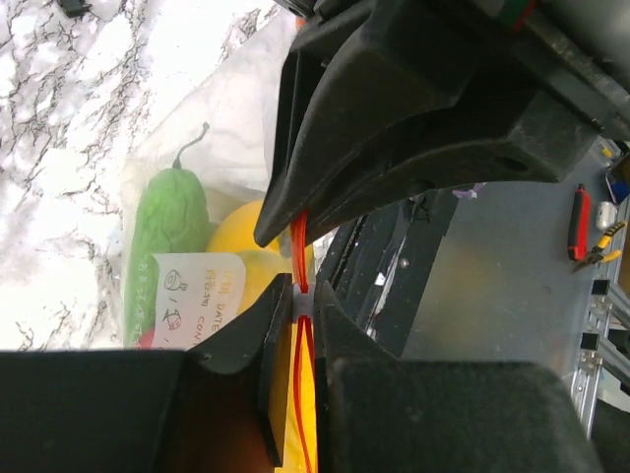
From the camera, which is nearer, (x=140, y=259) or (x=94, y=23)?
(x=140, y=259)

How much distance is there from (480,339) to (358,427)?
59.0 cm

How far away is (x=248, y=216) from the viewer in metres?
0.209

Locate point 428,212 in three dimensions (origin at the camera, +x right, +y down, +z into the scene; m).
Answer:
(0.151, -0.039, 0.526)

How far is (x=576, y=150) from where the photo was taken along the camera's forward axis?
0.080m

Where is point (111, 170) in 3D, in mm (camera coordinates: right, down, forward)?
(-183, -63, 341)

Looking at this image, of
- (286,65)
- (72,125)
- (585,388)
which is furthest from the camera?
(585,388)

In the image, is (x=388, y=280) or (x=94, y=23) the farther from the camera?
(x=388, y=280)

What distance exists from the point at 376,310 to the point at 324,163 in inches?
14.82

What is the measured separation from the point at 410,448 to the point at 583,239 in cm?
81.5

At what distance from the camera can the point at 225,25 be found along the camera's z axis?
40.9 cm

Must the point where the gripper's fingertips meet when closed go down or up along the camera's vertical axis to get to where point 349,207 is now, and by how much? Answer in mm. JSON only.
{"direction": "up", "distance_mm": 30}

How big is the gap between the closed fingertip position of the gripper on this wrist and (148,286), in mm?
92

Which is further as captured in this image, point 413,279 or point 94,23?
point 413,279

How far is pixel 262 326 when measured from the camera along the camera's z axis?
0.094 metres

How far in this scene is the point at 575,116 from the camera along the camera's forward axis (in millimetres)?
78

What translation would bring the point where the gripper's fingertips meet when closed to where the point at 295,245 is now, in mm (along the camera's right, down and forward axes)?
(-2, -17, -2)

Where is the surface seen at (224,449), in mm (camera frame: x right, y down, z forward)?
(-11, 25, 46)

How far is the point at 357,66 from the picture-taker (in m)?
0.074

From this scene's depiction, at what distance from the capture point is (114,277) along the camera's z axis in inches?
13.13

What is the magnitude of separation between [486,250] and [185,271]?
0.511 metres

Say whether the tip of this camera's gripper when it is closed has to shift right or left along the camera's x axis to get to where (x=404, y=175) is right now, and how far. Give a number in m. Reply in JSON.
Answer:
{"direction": "right", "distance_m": 0.032}

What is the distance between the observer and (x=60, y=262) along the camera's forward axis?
315 mm

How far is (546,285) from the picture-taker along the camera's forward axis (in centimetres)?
65.1

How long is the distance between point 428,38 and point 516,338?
634 mm

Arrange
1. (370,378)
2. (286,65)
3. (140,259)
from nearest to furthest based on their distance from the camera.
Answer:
(370,378) → (286,65) → (140,259)

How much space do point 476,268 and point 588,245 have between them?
1.022ft
